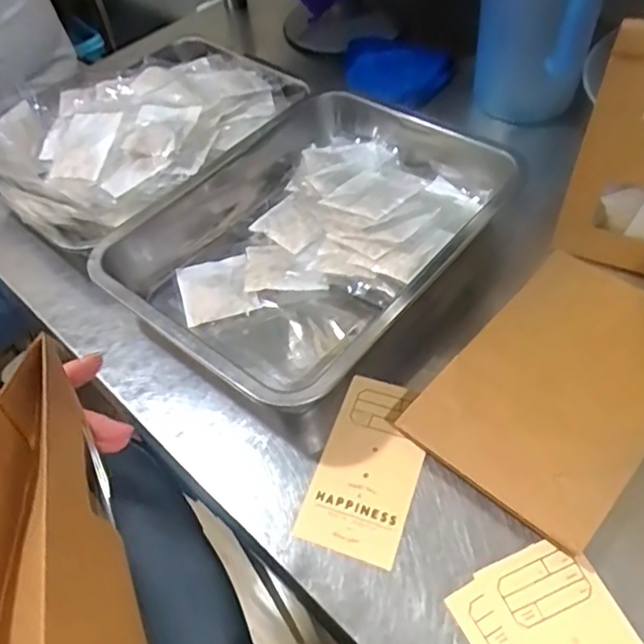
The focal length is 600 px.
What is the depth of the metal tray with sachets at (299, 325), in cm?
57.2
